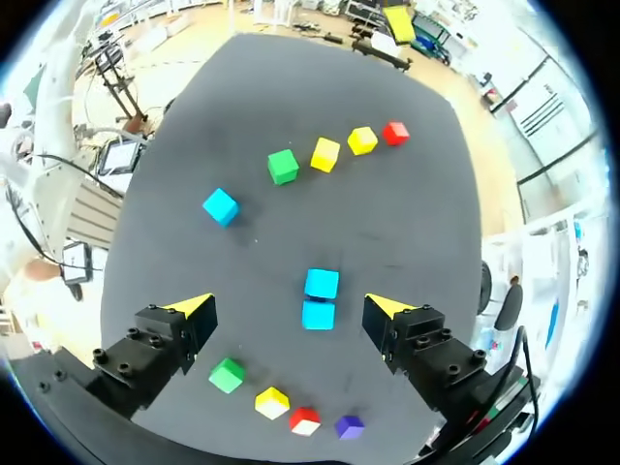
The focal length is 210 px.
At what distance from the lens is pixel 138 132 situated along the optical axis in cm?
106.5

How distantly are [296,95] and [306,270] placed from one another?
0.975 feet

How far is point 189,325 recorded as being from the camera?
0.243 feet

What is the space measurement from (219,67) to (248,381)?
0.560 meters

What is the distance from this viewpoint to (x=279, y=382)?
208 mm

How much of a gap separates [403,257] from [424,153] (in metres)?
0.220

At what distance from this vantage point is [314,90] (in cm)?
32.5

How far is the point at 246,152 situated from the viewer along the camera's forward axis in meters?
0.275

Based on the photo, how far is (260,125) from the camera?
0.947ft

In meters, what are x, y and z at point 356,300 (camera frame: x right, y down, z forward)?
(0.080, 0.100, 0.248)

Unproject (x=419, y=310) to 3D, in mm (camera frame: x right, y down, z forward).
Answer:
(53, 37, 70)

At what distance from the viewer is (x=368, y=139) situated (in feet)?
0.899

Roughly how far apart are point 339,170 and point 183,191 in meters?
0.224

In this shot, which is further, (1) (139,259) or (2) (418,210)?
(2) (418,210)

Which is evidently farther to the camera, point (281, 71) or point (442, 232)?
point (281, 71)

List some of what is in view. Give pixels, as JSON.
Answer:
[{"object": "purple cube", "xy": [349, 424]}]

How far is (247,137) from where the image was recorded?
28.1cm

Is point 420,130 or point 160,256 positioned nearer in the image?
point 160,256
